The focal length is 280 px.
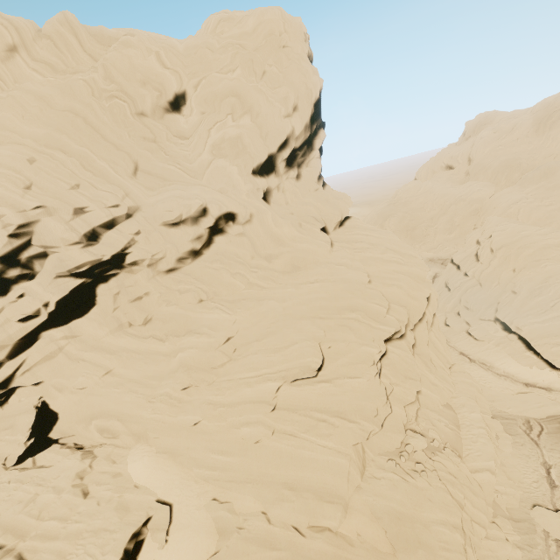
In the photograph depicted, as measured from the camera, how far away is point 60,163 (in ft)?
65.0

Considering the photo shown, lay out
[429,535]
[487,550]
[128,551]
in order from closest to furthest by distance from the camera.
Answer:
[128,551] → [429,535] → [487,550]

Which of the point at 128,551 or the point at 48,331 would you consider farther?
the point at 48,331

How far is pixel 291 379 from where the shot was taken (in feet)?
59.3

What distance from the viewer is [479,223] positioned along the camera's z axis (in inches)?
2603

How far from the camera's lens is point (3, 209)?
1596 centimetres

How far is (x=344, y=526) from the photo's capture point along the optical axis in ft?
48.5

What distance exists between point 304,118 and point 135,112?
570 inches

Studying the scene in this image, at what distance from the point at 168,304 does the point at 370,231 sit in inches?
786

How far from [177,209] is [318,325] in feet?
44.2

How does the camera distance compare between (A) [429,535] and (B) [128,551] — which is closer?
(B) [128,551]

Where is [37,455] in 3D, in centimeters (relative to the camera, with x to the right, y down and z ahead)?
(-1518, 1096, 1750)

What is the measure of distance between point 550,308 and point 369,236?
26.0 metres

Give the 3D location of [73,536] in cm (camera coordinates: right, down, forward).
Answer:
(-986, 1229, 1340)

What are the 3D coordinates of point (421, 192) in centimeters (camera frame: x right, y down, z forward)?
(3896, -2424, 7719)

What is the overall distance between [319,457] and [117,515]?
1077 centimetres

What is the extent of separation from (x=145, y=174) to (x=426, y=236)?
6919 centimetres

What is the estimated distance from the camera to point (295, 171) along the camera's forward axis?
87.2 feet

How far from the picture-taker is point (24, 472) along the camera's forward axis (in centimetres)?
1591

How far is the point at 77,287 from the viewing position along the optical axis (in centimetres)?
1875

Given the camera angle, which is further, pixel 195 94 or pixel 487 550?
pixel 195 94

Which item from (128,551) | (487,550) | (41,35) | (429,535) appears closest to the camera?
(128,551)

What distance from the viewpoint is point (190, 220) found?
853 inches
